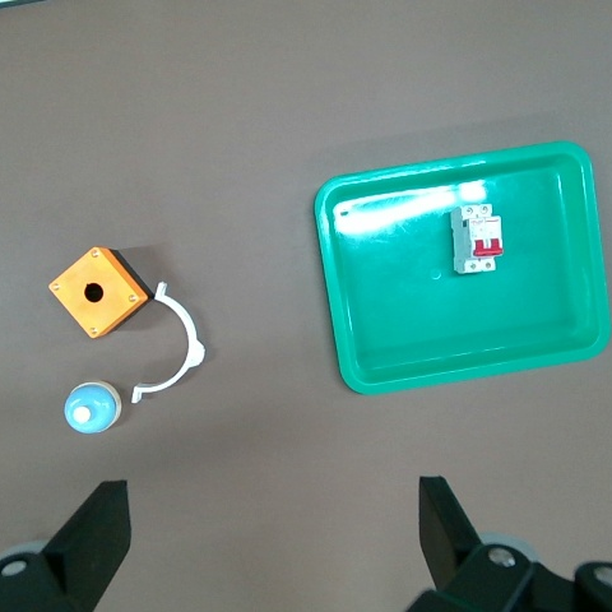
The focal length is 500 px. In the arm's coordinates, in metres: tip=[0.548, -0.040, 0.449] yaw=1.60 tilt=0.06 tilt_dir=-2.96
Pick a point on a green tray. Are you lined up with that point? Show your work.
Green tray: pixel (335, 307)
Where the gripper would land: (298, 335)
Gap right in the picture ≈ 0.047 m
Gap up in the picture ≈ 0.035 m
Picture right, in the arm's axes = (cos(yaw), sin(yaw)) = (cos(1.60), sin(1.60)) = (-0.029, 1.000)
Picture up, in the arm's axes = (-sin(yaw), cos(yaw)) = (-1.000, -0.029)
Move = gap right × picture right + gap up × picture up = 0.047 × (-0.029, 1.000) + 0.035 × (-1.000, -0.029) = (-0.036, 0.046) m
Goal = tip + move = (0.548, -0.040) + (-0.036, 0.046) = (0.512, 0.006) m
Distance to move = √((-0.036)² + 0.046²) = 0.058 m
Lined up (within 0.02 m)? 0.058 ≥ 0.02, so no
